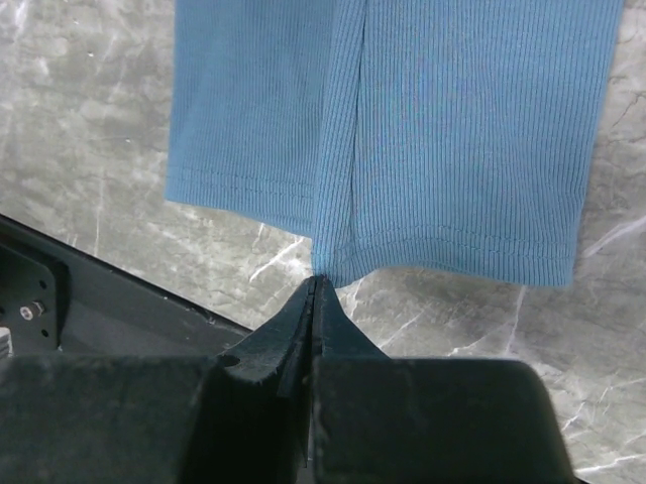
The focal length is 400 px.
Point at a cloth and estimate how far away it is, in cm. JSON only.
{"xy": [396, 131], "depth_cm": 15.5}
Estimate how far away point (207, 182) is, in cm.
19.4
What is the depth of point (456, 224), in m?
0.159
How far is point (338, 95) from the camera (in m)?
0.155
